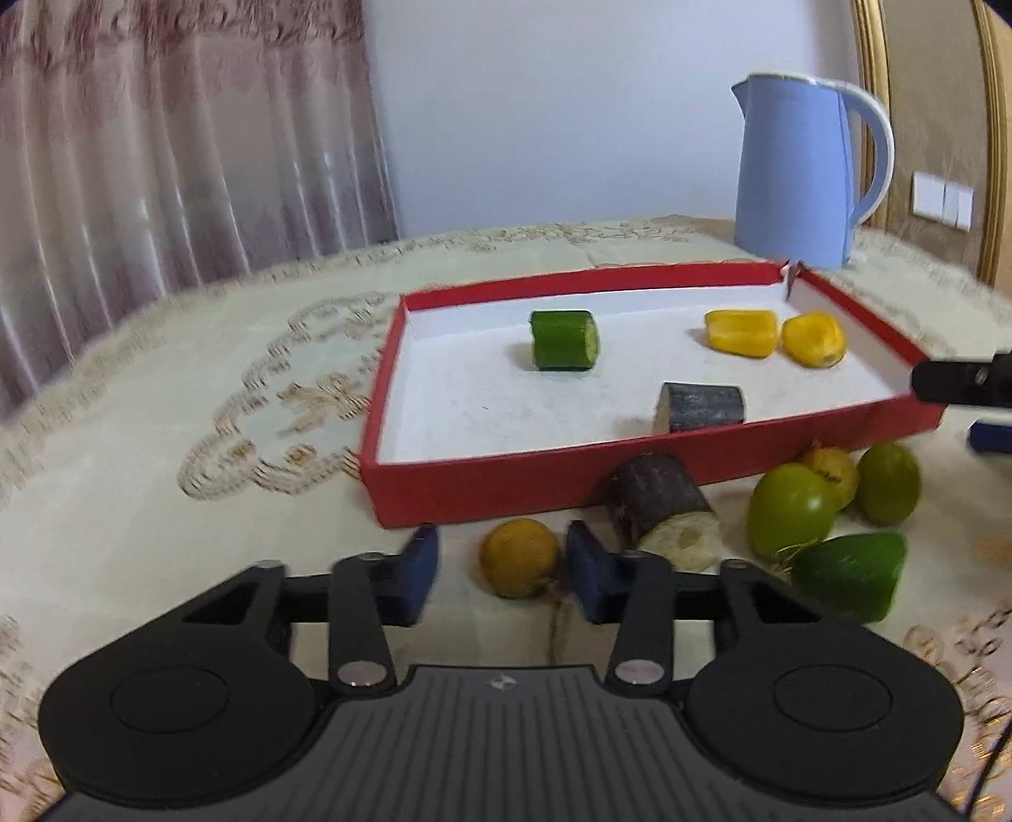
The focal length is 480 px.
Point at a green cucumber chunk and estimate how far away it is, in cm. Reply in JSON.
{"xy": [562, 339], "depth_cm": 25.3}
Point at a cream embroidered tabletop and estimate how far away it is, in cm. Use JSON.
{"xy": [189, 404], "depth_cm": 29.3}
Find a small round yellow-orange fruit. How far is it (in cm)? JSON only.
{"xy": [519, 557], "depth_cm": 13.6}
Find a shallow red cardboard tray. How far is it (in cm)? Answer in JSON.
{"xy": [494, 484], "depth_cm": 17.0}
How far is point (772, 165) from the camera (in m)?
0.409
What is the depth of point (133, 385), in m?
0.342
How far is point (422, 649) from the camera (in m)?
0.136
